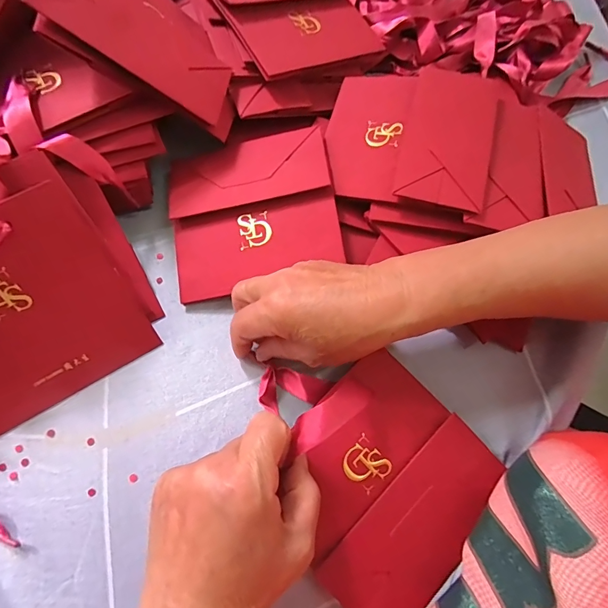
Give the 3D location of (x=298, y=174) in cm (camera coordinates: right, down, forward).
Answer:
(-0.4, -10.7, 33.1)

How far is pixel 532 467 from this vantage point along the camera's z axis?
240 mm

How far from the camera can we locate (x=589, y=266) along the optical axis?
236 millimetres

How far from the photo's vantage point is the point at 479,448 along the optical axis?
0.275 meters

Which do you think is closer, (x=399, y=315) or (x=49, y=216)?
(x=399, y=315)

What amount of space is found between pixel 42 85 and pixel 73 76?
0.024 meters

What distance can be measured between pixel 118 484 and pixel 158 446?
0.118 feet

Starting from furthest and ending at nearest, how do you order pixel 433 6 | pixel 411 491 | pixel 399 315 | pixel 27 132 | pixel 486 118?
pixel 433 6 > pixel 486 118 > pixel 27 132 > pixel 411 491 > pixel 399 315

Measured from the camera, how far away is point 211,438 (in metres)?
0.295

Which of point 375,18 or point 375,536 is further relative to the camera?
point 375,18

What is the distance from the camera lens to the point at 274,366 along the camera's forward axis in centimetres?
30.8

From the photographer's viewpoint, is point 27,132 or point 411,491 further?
point 27,132

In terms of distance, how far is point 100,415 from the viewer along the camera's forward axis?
0.989 ft

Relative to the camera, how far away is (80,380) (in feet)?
1.007

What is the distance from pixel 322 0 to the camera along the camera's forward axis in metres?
0.403

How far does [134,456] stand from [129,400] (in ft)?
0.135

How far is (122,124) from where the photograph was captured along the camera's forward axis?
0.318 meters

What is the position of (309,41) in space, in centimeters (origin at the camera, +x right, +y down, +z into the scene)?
(0.5, -25.1, 38.0)

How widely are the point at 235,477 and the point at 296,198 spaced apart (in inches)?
8.67

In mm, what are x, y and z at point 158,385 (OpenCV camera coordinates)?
(-112, 63, 308)

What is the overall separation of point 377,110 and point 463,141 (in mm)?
84

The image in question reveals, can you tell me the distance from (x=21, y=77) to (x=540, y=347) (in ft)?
1.543

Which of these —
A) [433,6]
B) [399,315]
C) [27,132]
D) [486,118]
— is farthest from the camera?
[433,6]
